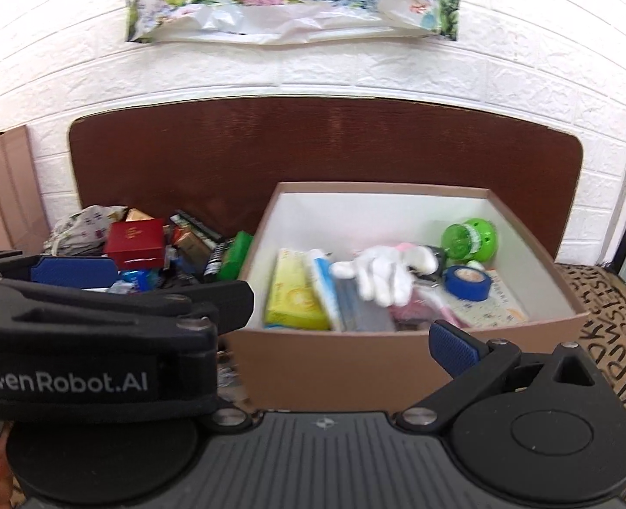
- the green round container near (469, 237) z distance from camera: 0.36 m.
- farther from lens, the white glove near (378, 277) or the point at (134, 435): The white glove near (378, 277).
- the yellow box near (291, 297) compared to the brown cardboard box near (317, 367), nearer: The brown cardboard box.
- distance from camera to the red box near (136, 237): 0.38 m.
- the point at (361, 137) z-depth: 0.40 m.
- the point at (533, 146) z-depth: 0.38 m.
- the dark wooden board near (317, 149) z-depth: 0.41 m.
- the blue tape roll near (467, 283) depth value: 0.32 m.
